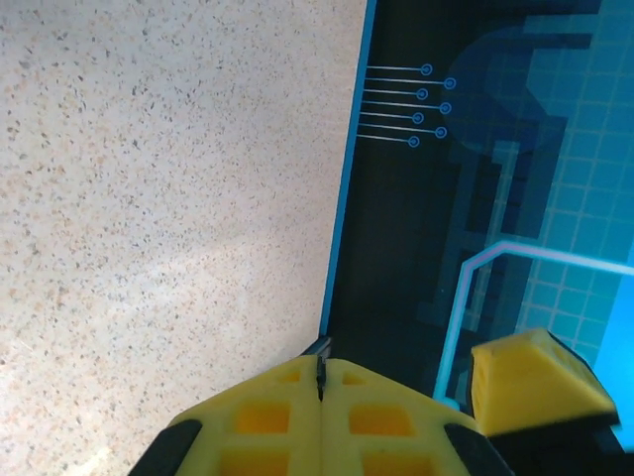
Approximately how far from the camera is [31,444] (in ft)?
0.731

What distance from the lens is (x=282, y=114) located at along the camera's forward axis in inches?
16.13

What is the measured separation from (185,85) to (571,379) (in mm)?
286

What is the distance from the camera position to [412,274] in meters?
0.654

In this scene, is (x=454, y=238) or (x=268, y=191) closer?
(x=268, y=191)

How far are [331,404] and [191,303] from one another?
0.289 m

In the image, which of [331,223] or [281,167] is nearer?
[281,167]

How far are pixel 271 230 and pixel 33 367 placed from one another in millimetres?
259

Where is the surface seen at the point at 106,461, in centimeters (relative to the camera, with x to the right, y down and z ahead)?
(-15.3, 16.3, 27.7)

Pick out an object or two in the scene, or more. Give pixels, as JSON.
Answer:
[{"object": "key", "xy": [318, 352]}]

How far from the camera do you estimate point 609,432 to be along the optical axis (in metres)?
0.173

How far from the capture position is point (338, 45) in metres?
0.502

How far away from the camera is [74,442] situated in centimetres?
25.0

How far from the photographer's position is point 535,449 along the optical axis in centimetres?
18.0

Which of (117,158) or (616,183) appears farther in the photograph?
(616,183)

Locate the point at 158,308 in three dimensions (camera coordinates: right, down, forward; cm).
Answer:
(-12.2, 5.5, 29.7)

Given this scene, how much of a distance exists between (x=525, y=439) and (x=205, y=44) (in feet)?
1.042

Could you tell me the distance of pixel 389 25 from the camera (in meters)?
0.623
